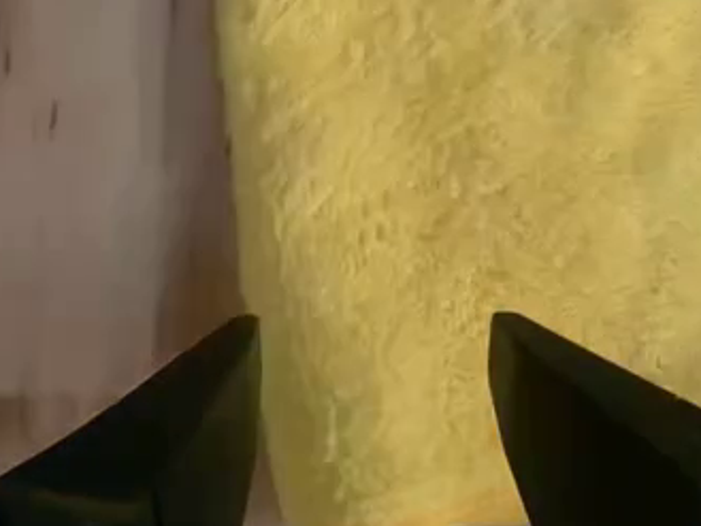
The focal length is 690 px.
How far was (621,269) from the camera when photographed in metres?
0.165

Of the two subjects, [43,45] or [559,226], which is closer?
[43,45]

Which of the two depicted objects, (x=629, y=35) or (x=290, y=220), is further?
(x=629, y=35)

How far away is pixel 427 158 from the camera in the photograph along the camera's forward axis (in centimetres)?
15.7

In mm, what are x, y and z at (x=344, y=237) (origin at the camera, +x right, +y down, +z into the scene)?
(-2, -6, 152)

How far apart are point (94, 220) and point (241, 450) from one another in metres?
0.073

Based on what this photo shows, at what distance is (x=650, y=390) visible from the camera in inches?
3.13

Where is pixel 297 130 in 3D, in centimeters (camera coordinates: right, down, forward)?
(-1.2, -2.9, 15.1)

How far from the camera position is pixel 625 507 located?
71 mm

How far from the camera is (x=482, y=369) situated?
0.512 feet

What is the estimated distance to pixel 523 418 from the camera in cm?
9.3

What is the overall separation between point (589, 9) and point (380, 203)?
73 mm

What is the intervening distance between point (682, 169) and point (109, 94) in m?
0.136

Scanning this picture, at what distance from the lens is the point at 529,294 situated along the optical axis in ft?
0.524

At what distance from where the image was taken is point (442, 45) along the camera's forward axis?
16.0 centimetres

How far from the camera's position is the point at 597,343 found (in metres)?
0.162

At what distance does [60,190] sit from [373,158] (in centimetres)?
6.8

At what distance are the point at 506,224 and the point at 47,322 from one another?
0.334ft

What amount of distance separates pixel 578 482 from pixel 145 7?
0.414ft

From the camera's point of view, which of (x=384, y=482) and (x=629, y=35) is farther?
(x=629, y=35)

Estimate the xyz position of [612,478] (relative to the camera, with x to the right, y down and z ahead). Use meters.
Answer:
(0.027, 0.022, 0.073)
